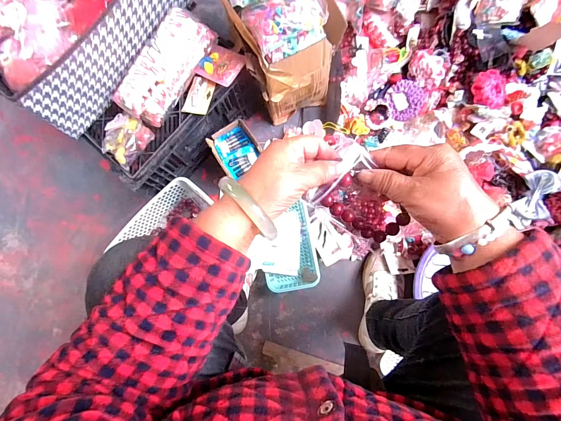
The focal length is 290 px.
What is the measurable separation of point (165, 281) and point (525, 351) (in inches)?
11.08

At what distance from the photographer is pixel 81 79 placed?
546mm

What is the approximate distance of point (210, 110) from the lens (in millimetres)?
677

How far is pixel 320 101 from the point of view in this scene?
830 mm

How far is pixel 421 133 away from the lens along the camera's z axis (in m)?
0.771

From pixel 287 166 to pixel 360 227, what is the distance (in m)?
0.109

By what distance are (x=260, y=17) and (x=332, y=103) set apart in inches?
12.11

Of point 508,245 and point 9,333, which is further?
point 9,333

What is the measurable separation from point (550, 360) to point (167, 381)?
29.8 cm

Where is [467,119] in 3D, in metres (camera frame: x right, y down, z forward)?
(0.466, -0.225, 0.763)

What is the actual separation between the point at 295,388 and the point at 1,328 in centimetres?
103.9

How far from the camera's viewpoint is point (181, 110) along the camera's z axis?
2.134 ft

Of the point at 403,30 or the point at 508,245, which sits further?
the point at 403,30

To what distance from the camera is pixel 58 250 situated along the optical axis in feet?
2.695

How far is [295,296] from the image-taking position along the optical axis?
751 millimetres

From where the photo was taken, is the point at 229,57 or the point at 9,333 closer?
the point at 229,57

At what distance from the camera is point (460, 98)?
0.769 metres

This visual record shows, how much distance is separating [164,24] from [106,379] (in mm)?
624

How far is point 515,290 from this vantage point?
0.718 ft

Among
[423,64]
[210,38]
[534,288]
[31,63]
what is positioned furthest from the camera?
[423,64]

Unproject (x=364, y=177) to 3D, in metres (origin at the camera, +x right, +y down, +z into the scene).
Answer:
(0.078, -0.030, 0.281)

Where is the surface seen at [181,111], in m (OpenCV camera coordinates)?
(-0.221, -0.217, 0.653)

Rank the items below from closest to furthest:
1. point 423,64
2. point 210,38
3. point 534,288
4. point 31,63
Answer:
1. point 534,288
2. point 31,63
3. point 210,38
4. point 423,64
